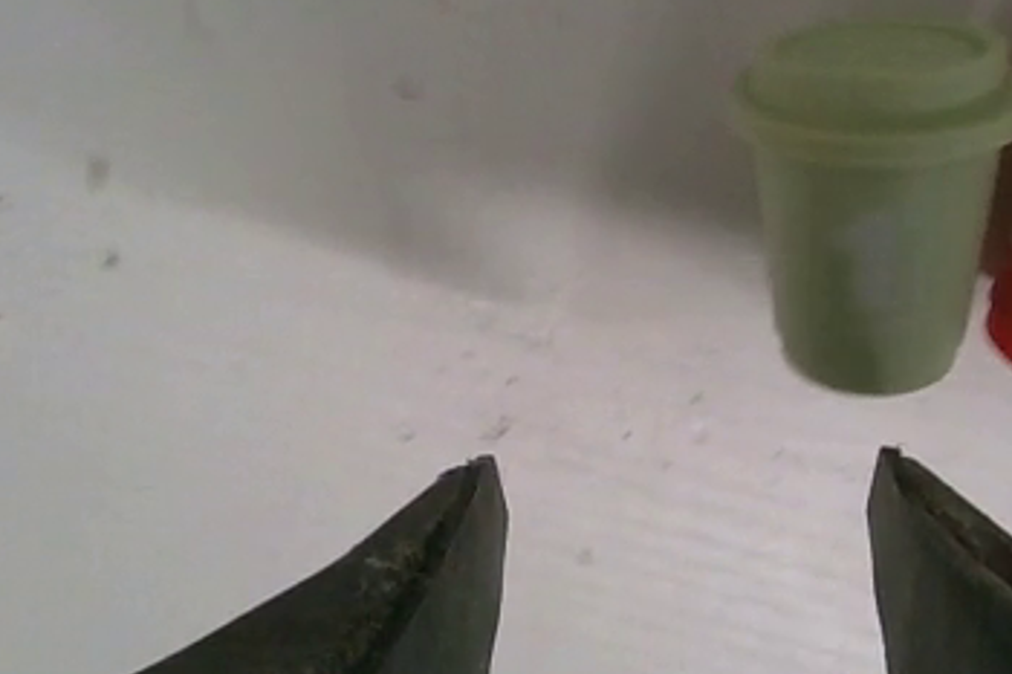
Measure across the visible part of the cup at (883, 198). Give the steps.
Real span ~ 4.7 cm
Edge pixels: (883, 24), (883, 394)
Span in pixels = 394 - 24 = 370 px
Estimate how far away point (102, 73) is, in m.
0.165
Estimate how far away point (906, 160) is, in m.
0.125
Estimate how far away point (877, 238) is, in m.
0.131
